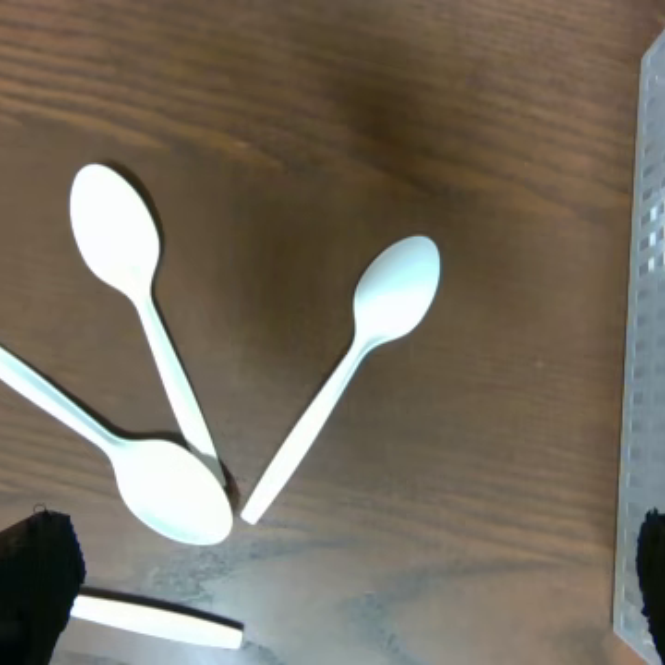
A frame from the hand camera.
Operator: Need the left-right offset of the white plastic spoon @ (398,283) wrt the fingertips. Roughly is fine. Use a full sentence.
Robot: The sideways correction needed to align the end effector with the white plastic spoon @ (398,283) is 24 millimeters to the right.
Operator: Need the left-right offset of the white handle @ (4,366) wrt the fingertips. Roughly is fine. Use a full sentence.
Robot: The sideways correction needed to align the end effector with the white handle @ (4,366) is 168 millimeters to the left.
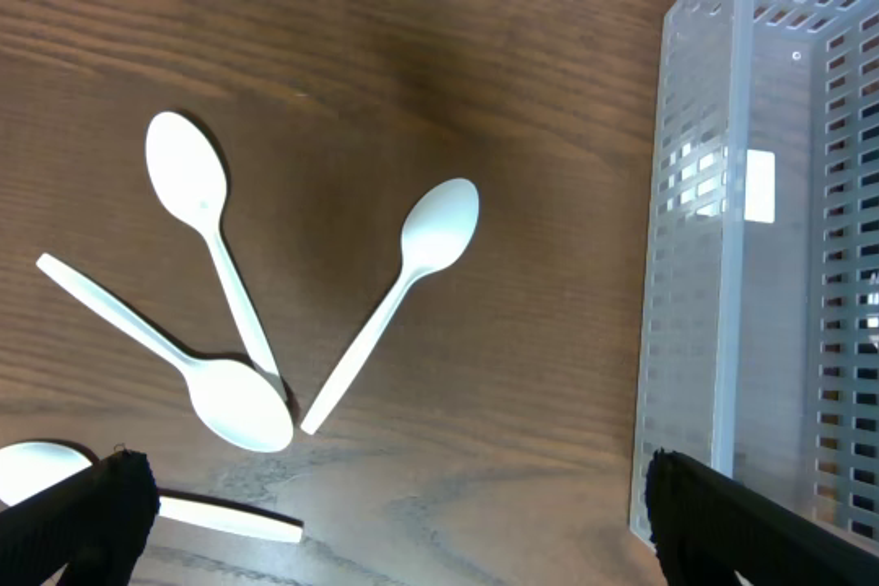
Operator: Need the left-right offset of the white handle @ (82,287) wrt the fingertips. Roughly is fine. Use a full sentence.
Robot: The sideways correction needed to align the end effector with the white handle @ (82,287) is 169 millimeters to the left.
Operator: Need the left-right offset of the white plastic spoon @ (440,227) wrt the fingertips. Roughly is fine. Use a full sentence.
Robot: The sideways correction needed to align the end effector with the white plastic spoon @ (440,227) is 26 millimeters to the right.
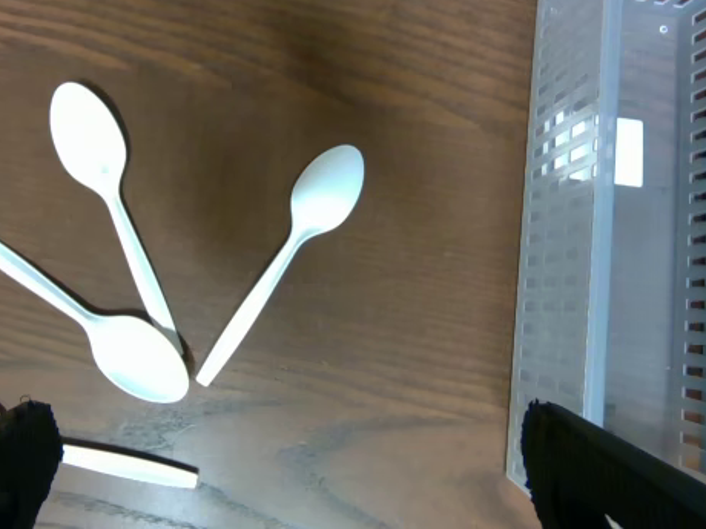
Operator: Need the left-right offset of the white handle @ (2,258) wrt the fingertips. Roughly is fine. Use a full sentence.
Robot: The sideways correction needed to align the end effector with the white handle @ (2,258) is 162 millimeters to the left.
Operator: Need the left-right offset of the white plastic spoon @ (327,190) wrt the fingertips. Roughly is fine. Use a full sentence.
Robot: The sideways correction needed to align the end effector with the white plastic spoon @ (327,190) is 26 millimeters to the right.
